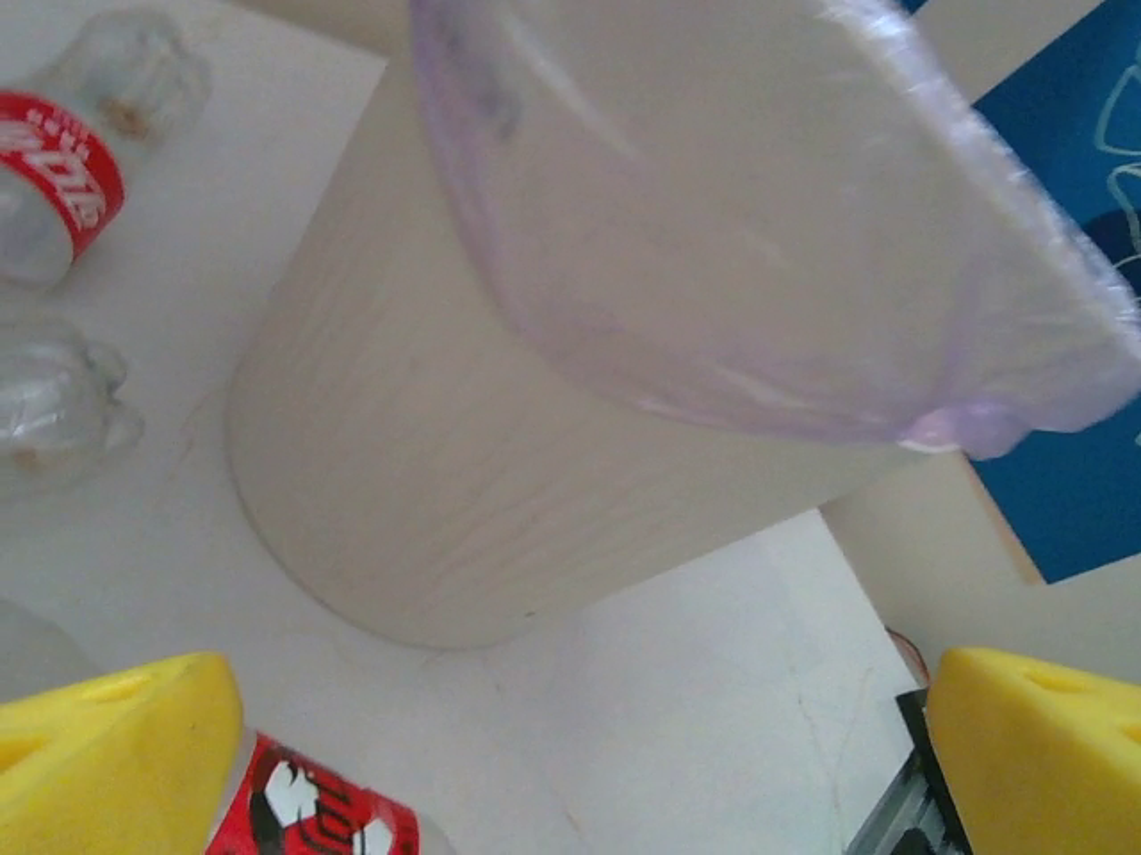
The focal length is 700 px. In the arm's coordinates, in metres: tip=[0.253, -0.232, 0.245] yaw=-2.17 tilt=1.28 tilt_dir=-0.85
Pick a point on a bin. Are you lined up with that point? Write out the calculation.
Bin: at (501, 447)
Spot straight below the gripper: below the picture
Gap right in the picture ≈ 0.027 m
Gap up in the picture ≈ 0.104 m
Picture right, in the arm's axes = (cos(yaw), sin(yaw)) = (cos(-2.17), sin(-2.17)) = (-0.564, -0.826)
Picture up, in the arm's axes = (-sin(yaw), cos(yaw)) = (0.826, -0.564)
Move = gap right × picture right + gap up × picture up = 0.027 × (-0.564, -0.826) + 0.104 × (0.826, -0.564) = (0.071, -0.081) m
Goal = tip + move = (0.253, -0.232) + (0.071, -0.081) = (0.324, -0.313) m
Length of the move = √(0.071² + (-0.081)²) = 0.108 m
Lined up (within 0.02 m)? 0.108 ≥ 0.02, so no
